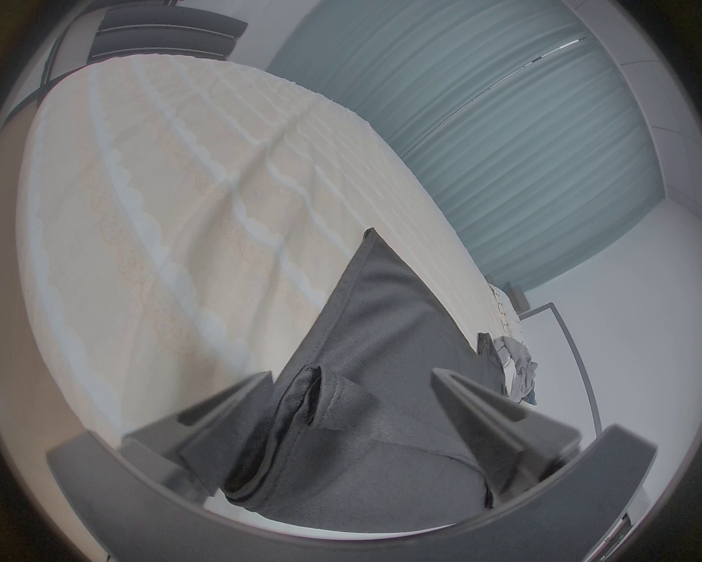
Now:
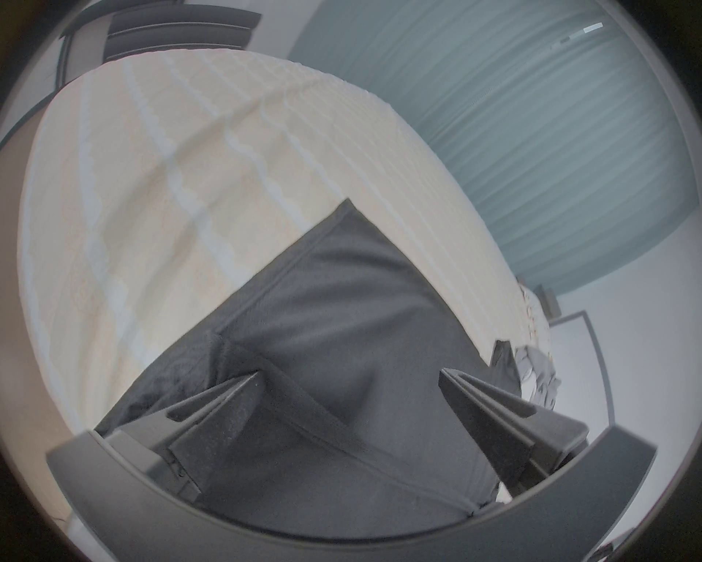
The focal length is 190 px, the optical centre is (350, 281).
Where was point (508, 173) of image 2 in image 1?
[476, 184]
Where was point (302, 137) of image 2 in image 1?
[323, 167]
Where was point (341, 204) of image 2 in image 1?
[367, 232]
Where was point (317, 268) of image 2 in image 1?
[366, 288]
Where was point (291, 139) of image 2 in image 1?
[317, 171]
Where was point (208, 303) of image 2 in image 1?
[303, 325]
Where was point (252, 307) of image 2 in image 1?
[336, 323]
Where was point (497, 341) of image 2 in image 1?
[479, 334]
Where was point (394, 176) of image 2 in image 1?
[390, 200]
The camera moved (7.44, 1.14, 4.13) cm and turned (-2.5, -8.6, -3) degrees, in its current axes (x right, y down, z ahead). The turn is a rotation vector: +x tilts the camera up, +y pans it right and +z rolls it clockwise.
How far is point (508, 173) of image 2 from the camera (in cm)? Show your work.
Match in image 1: (476, 184)
Lens distortion: too large to triangulate
Depth ≈ 97.2 cm
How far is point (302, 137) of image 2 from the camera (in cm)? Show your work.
Match in image 1: (323, 167)
Lens distortion: too large to triangulate
Depth ≈ 22.2 cm
